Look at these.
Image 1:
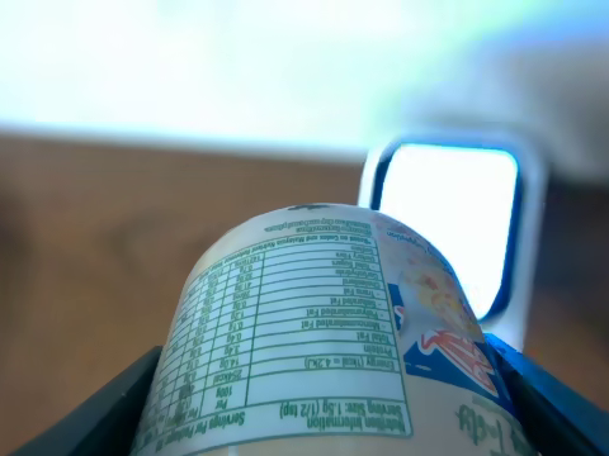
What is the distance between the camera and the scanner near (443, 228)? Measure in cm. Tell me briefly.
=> Roughly 20.3 cm.
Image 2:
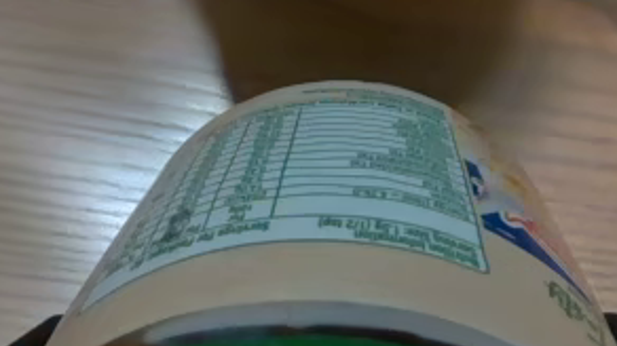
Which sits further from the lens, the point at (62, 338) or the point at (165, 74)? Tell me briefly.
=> The point at (165, 74), I'd say.
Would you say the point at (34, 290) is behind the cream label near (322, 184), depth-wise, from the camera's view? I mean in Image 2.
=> yes
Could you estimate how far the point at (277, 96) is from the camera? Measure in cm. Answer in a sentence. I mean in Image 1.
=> The camera is 31.1 cm from the point at (277, 96).
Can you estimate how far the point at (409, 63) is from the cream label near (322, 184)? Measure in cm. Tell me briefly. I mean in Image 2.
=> About 7.0 cm apart.
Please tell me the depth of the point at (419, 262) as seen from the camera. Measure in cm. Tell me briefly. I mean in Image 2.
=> Somewhere near 6.7 cm.
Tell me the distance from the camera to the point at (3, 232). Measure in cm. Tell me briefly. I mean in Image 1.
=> Depth: 42.0 cm.
